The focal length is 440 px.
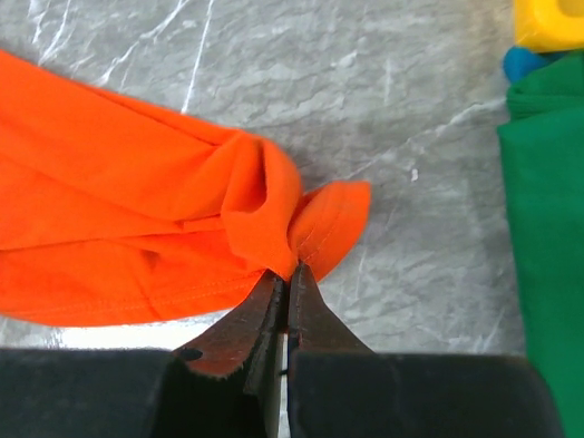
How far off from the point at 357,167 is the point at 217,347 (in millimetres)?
210

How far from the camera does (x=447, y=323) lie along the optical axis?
0.270 meters

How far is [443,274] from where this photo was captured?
10.62 inches

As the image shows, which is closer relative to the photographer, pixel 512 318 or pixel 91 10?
pixel 512 318

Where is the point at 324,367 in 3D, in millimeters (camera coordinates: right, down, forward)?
(2, 11, 33)

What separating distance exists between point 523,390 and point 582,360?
24.8cm

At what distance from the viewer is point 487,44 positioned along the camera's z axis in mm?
263

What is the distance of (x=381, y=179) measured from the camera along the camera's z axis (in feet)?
0.896

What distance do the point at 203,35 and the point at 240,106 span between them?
0.173 ft

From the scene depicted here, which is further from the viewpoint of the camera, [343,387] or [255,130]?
[255,130]

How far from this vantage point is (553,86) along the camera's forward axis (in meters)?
0.222

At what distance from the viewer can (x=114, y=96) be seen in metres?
0.289

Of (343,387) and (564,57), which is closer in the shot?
(343,387)

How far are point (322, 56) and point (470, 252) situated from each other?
0.505ft

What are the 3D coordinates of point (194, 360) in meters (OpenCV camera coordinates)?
(-0.016, 0.023, 0.071)

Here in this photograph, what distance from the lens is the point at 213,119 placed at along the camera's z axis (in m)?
0.286

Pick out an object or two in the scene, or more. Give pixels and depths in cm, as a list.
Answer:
- orange-red shirt (107, 212): 27.5 cm

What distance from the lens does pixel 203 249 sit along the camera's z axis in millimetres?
267
